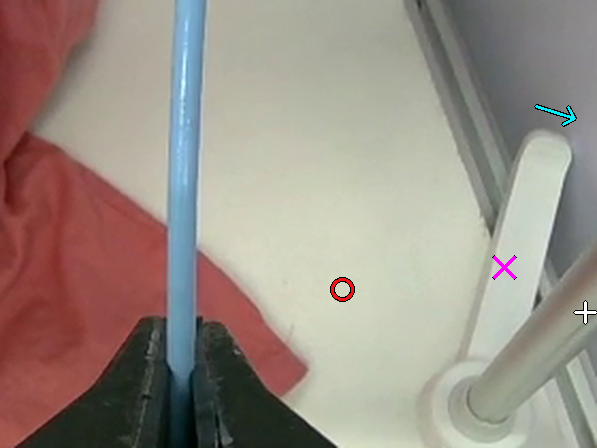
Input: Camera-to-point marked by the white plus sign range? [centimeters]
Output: 31.6
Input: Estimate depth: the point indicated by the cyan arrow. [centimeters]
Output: 53.2
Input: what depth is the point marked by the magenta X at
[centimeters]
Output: 51.7
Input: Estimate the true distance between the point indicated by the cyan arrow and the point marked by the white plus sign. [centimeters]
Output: 24.4
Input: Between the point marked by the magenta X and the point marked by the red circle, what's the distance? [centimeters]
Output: 9.5
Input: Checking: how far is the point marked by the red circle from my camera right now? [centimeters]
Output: 52.4
